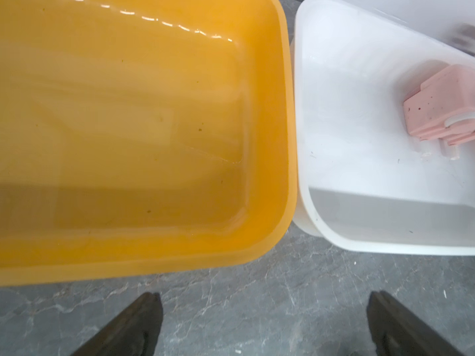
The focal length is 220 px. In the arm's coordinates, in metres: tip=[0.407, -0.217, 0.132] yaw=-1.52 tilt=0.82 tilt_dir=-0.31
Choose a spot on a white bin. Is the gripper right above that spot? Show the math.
White bin: pixel (386, 199)
Where the gripper would land: (215, 271)
Error right in the image ~ 0.216 m
Error up in the image ~ 0.074 m
Image right, in the arm's axes = (cos(yaw), sin(yaw)) = (cos(-1.52), sin(-1.52)) = (0.051, -0.999)
Image up, in the arm's axes = (-sin(yaw), cos(yaw)) = (0.999, 0.051)
Move = error right * image right + error up * image up = 0.216 * (0.051, -0.999) + 0.074 * (0.999, 0.051) = (0.085, -0.212) m
Target = tip + move = (0.407, -0.217) + (0.085, -0.212) = (0.492, -0.429) m
Length of the move = sqrt(0.085**2 + (-0.212)**2) = 0.228 m
Lined up (within 0.02 m)? 0.228 >= 0.02, so no
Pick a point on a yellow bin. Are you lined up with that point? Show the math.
Yellow bin: pixel (122, 145)
Where the gripper would land: (215, 271)
Error right in the image ~ -0.090 m
Error up in the image ~ 0.104 m
Image right, in the arm's axes = (cos(yaw), sin(yaw)) = (cos(-1.52), sin(-1.52)) = (0.051, -0.999)
Image up, in the arm's axes = (-sin(yaw), cos(yaw)) = (0.999, 0.051)
Move = error right * image right + error up * image up = -0.090 * (0.051, -0.999) + 0.104 * (0.999, 0.051) = (0.099, 0.095) m
Target = tip + move = (0.407, -0.217) + (0.099, 0.095) = (0.506, -0.122) m
Length of the move = sqrt(0.099**2 + 0.095**2) = 0.137 m
Lined up (within 0.02 m)? 0.137 >= 0.02, so no
